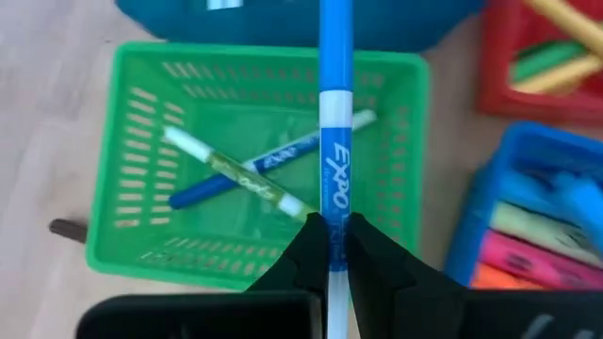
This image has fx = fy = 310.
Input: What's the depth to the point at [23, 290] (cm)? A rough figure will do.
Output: ~20 cm
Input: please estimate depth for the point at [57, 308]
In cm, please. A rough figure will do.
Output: ~20 cm
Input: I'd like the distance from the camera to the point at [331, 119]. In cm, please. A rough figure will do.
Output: ~9 cm
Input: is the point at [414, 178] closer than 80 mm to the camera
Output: no
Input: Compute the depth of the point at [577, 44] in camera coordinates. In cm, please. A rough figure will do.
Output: ~17 cm
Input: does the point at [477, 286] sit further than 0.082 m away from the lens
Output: yes
